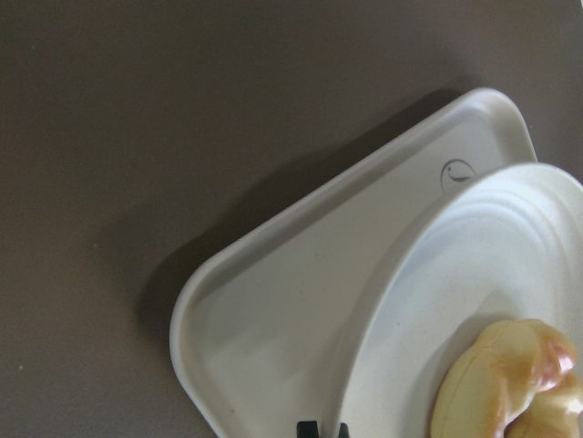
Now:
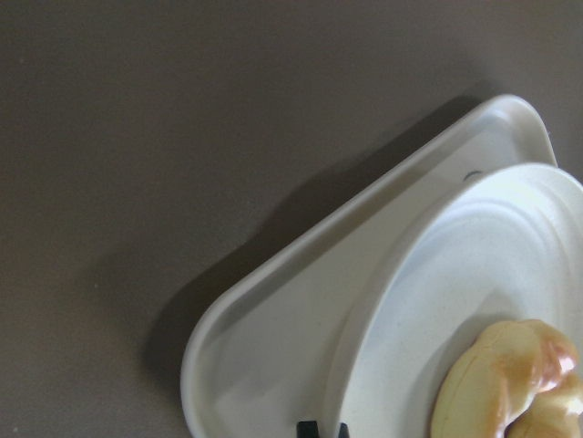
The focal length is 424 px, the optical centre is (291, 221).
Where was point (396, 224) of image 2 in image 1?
[372, 222]
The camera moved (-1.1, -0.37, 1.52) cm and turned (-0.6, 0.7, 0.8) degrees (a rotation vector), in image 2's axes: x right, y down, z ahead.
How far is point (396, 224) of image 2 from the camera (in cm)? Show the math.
Same point in image 1: (372, 222)
Lens distortion: small
Corrected for the turn = (372, 222) rotated by (0.6, -0.7, -0.8) degrees = (367, 216)
Shift in x = 367 - 396 = -29 px
Pixels from centre = 367 - 291 = 76 px
Depth = (focal length * move right - pixels from centre * move ahead) / shift = (424 * (-1.1) - 76 * 1.52) / (-29) = (-466.4 - 115.52) / (-29) = -581.92 / (-29) = 20.1 cm
